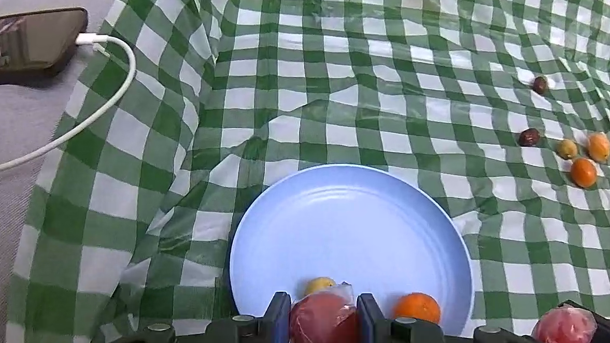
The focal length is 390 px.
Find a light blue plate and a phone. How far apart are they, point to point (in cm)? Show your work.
Light blue plate: at (353, 224), depth ≈ 33.9 cm
Phone: at (30, 46), depth ≈ 18.8 cm
Difference in the image plane ≈ 25.7 cm
Depth difference = 33.9 - 18.8 = 15.1 cm
Straight-line distance = √(difference in the image plane² + depth difference²) = √(25.7² + 15.1²) = 29.8 cm
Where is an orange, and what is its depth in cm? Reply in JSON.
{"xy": [419, 305], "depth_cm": 28.1}
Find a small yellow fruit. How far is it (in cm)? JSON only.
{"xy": [566, 148], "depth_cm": 43.3}
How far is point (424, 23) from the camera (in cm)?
53.0
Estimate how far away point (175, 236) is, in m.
0.305
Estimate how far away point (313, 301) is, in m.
0.134
